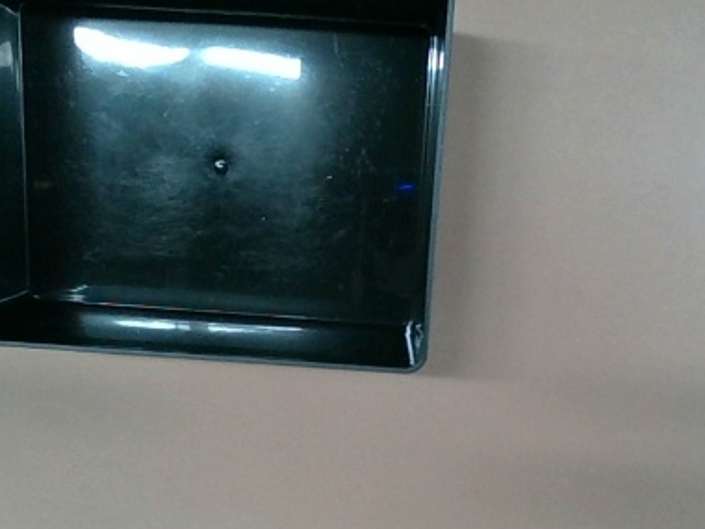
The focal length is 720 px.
What's the range from the camera to the spot at (13, 106)? (Unit: cm) No need to be exact. 55 centimeters
I need to know which of the spot at (358, 357) and the spot at (347, 451) is farther from the camera. The spot at (347, 451)
Give the depth of the spot at (223, 494) relative to the camera. (Unit: cm) No need to be exact. 59 centimeters
Please tell me the depth of the spot at (576, 244) as seen from the camera. (Unit: cm) No need to be exact. 54 centimeters
The spot at (45, 58): more than 30 centimeters from the lens or not? Yes
What distance separates the spot at (347, 451) from the spot at (576, 193)? (Unit: cm) No need to be exact. 27 centimeters
Say whether the spot at (576, 193) is located less than 29 centimeters from the camera that shot this. No
